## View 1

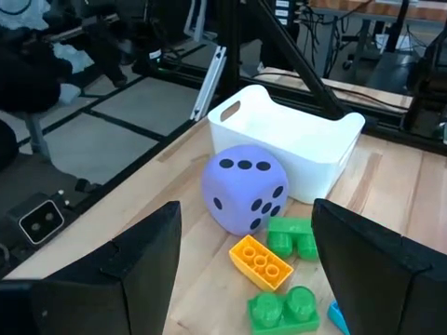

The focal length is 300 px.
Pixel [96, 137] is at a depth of 78.5 inches.
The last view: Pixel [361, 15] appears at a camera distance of 50.3 inches.
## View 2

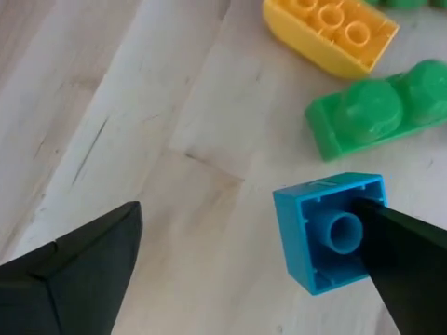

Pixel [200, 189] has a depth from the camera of 6.1 inches.
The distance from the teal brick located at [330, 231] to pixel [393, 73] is 4.9 inches.
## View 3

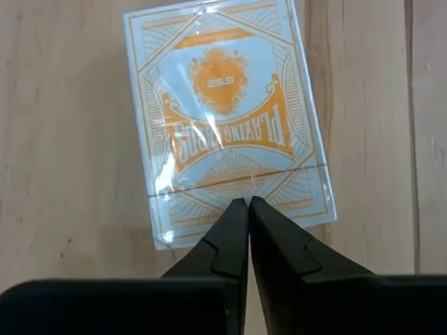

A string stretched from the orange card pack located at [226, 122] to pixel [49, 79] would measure 2.7 inches.
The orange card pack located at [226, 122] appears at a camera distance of 4.0 inches.
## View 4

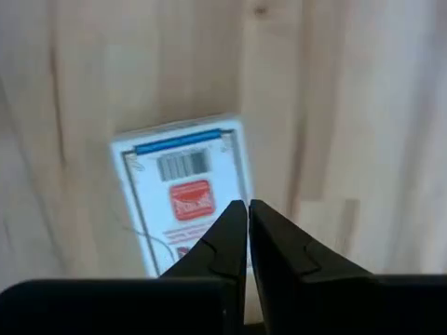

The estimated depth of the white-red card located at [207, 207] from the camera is 7.2 inches.
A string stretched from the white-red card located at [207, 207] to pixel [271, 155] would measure 2.2 inches.
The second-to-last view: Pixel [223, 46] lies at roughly 3.9 inches from the camera.
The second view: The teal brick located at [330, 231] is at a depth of 3.9 inches.
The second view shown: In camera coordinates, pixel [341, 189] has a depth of 3.9 inches.
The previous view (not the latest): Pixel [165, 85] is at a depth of 3.9 inches.
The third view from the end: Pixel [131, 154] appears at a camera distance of 6.1 inches.
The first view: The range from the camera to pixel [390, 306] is 2.6 inches.
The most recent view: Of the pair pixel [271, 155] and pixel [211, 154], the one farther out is pixel [271, 155].
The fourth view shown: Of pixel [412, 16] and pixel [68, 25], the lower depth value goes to pixel [68, 25].
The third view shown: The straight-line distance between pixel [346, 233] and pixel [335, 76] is 2.3 inches.
